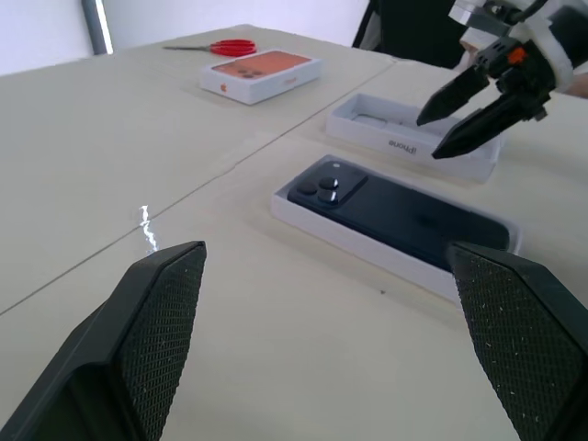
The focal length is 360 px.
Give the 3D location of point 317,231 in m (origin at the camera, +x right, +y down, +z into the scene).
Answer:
(0.016, 0.006, 0.272)

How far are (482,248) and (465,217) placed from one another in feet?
0.654

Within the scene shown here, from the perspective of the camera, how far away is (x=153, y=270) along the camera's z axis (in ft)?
0.243

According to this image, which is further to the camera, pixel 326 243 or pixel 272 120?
pixel 272 120

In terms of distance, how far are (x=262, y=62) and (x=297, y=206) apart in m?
0.345

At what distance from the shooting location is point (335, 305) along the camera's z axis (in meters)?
0.225

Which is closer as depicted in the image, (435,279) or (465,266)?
(465,266)

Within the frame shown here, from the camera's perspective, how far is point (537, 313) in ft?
0.219

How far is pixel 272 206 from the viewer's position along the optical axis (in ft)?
0.938

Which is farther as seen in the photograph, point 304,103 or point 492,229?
point 304,103

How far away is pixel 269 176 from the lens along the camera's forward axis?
13.33 inches

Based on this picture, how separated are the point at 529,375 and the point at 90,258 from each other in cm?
25.4

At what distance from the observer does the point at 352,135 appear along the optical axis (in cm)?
39.6

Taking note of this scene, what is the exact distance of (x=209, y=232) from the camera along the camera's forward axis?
0.892 feet

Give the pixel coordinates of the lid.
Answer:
(414,138)

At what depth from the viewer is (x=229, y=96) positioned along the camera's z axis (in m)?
0.477

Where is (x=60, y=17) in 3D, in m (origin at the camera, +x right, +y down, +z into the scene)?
(-0.539, -0.469, 0.820)
